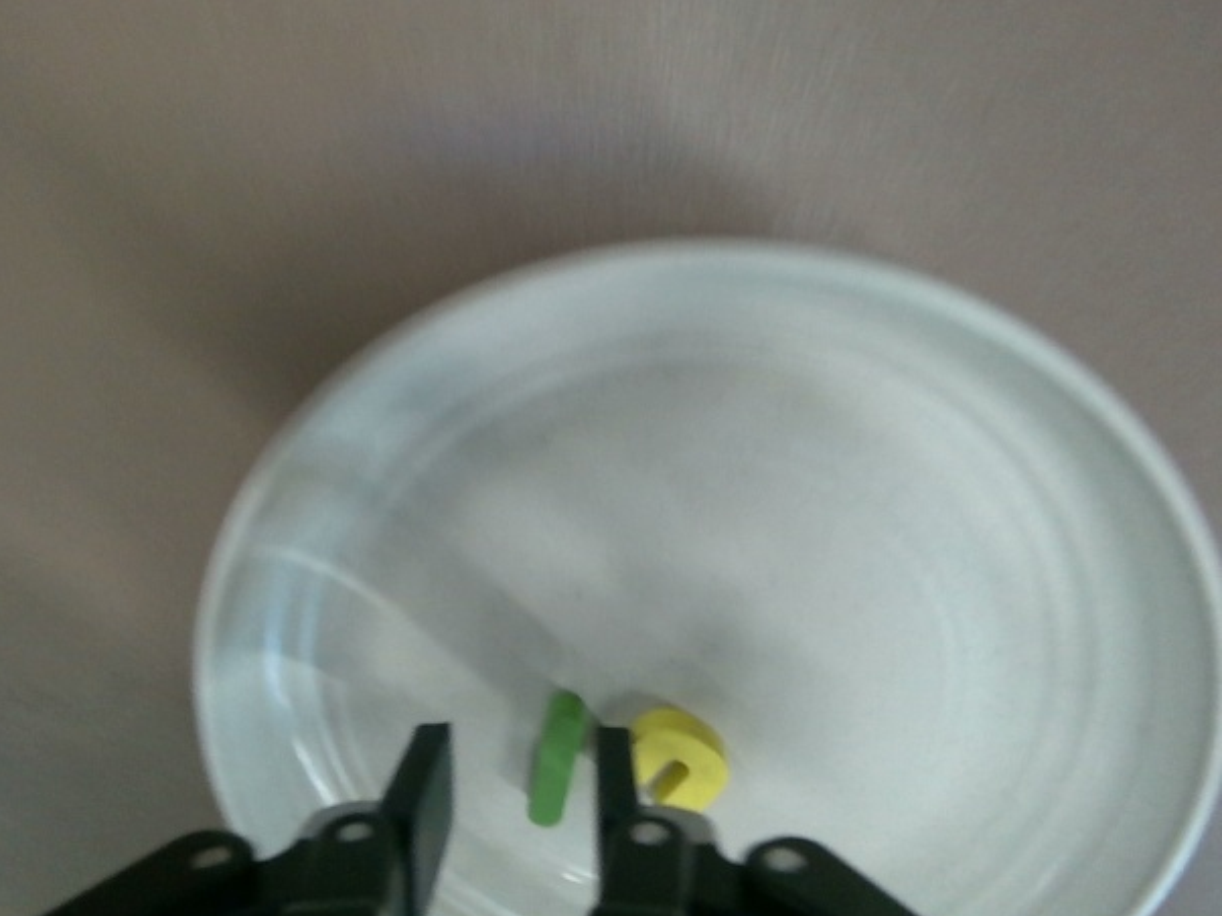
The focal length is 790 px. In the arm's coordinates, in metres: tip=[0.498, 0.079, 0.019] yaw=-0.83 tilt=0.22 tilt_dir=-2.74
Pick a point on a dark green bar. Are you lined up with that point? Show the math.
Dark green bar: pixel (560, 756)
Where the gripper would land: (533, 735)
Gap right in the picture ≈ 0.006 m
Gap up in the picture ≈ -0.003 m
Picture right, in the arm's axes = (cos(yaw), sin(yaw)) = (cos(-0.83), sin(-0.83)) = (0.675, -0.738)
Picture up, in the arm's axes = (-sin(yaw), cos(yaw)) = (0.738, 0.675)
Move = gap right * picture right + gap up * picture up = 0.006 * (0.675, -0.738) + (-0.003) * (0.738, 0.675) = (0.002, -0.006) m
Target = tip + move = (0.498, 0.079) + (0.002, -0.006) = (0.500, 0.073) m
Length of the move = sqrt(0.002^2 + (-0.006)^2) = 0.006 m
Lined up (within 0.02 m)? 0.006 < 0.02, so yes
